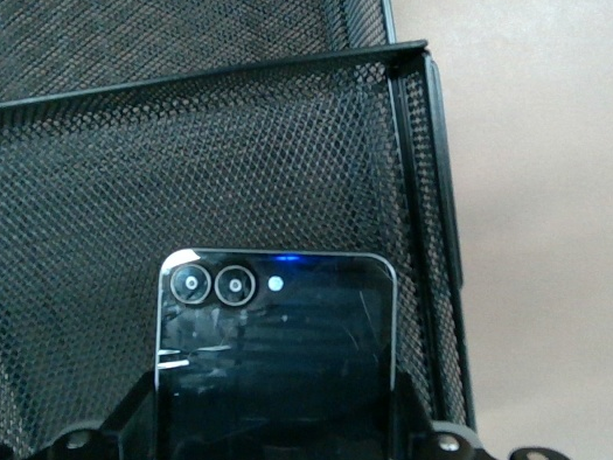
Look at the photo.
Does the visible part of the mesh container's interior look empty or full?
The visible part of its interior looks empty.
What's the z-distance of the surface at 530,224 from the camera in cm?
Estimated at 31.4 centimeters.
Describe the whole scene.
A gripper at the bottom edge has a shiny black phone between its jaws, over a black metal mesh tray. More black mesh is visible at the top left. A plain pale pinkish-beige surface fills the right side.
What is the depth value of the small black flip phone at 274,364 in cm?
13.7 centimeters or so.
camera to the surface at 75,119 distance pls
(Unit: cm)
Roughly 14.2 centimeters from the viewpoint.
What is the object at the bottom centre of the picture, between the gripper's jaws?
It is a dark, glossy phone with its back facing the camera.
